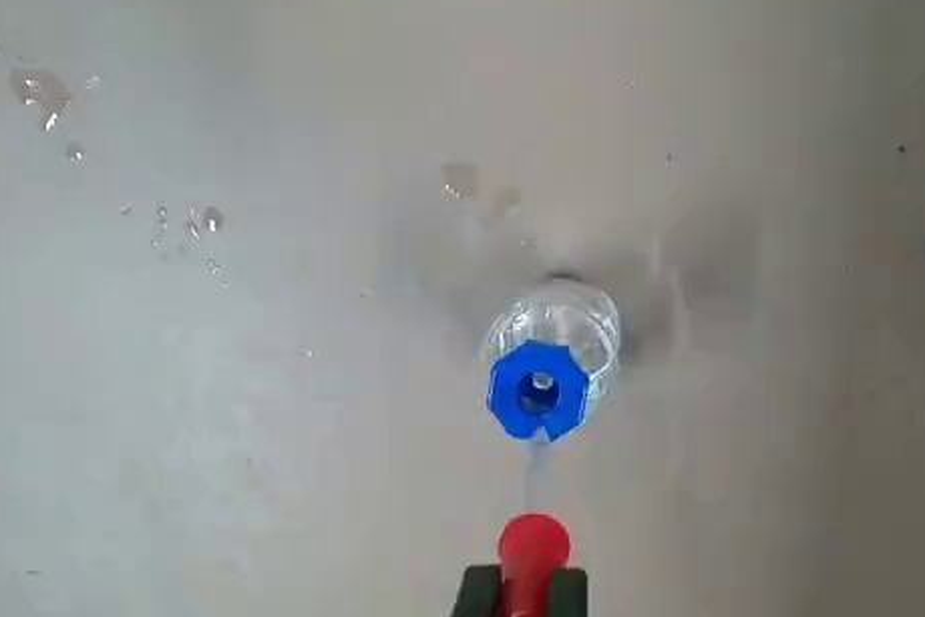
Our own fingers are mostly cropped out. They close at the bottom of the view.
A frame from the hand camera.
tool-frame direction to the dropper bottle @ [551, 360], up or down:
up
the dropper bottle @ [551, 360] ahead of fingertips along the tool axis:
12.1 centimetres
